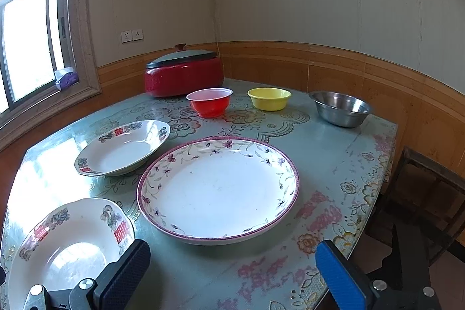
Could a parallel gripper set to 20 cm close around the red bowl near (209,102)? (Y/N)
Y
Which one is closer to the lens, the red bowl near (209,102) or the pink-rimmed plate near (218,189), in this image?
The pink-rimmed plate
